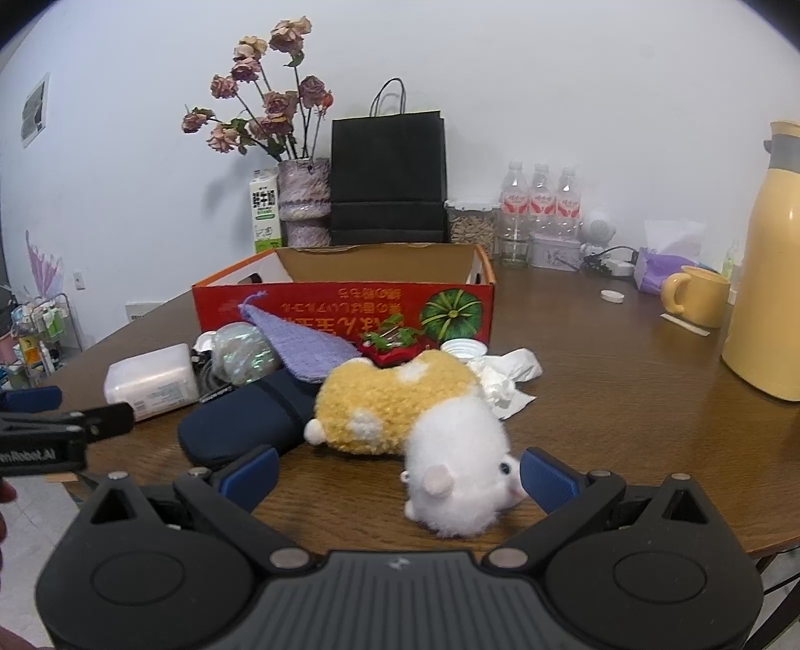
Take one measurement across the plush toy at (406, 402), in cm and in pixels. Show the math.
Actual span ≈ 10.1 cm
Edge pixels: (314, 413), (480, 394)
Span in pixels = √((480 − 314)² + (413 − 394)²) = 167 px
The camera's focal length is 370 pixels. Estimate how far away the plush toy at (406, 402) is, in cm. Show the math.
Distance = focal length × actual span / span in pixels = 370 × 10.1 / 167 = 22.4 cm
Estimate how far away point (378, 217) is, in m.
0.773
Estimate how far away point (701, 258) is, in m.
0.720
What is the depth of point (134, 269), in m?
1.113
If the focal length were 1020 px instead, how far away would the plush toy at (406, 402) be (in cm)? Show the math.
Distance = focal length × actual span / span in pixels = 1020 × 10.1 / 167 = 61.7 cm
